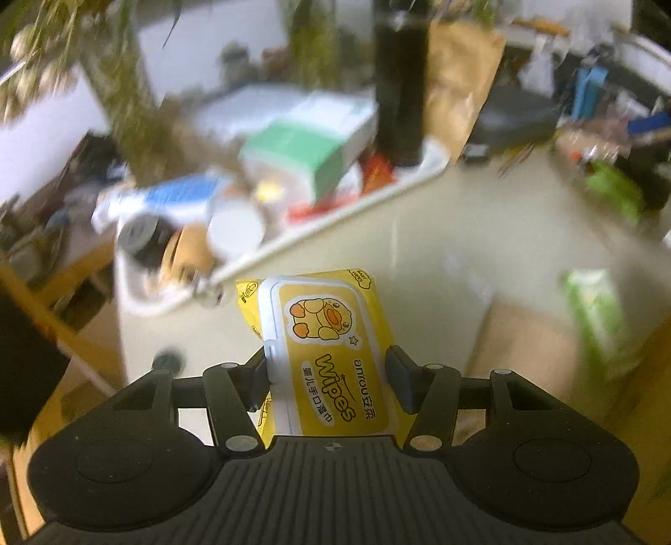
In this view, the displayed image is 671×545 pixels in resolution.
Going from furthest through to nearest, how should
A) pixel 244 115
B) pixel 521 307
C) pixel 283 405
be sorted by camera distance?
pixel 244 115
pixel 521 307
pixel 283 405

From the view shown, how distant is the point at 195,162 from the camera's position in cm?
34.5

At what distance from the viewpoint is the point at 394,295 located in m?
0.268

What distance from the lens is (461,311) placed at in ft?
0.819

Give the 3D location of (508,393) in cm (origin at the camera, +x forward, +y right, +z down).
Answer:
(7.6, 5.1, 3.4)

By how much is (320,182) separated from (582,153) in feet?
1.556

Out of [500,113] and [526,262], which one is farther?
[500,113]

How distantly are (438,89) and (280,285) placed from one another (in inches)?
15.06

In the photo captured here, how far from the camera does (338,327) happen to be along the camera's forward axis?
0.143 meters

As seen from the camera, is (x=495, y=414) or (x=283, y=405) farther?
(x=283, y=405)

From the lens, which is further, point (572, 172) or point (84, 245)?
point (84, 245)

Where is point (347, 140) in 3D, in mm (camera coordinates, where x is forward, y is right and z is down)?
(290, 15, -139)

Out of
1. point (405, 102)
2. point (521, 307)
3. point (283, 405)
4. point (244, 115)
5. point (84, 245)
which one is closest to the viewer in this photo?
point (283, 405)

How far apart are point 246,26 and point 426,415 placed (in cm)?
95.8

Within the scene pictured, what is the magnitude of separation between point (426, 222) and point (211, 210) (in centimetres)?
22.0

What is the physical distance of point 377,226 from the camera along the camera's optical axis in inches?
12.67

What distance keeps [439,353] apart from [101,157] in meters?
0.684

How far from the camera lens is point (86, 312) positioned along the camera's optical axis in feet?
1.881

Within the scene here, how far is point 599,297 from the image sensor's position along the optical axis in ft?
0.700

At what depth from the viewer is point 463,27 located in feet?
0.936

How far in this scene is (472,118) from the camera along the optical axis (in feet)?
1.113

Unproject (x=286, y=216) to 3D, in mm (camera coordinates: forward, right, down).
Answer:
(331, -51, -68)

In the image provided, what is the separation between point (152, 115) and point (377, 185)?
0.994 feet
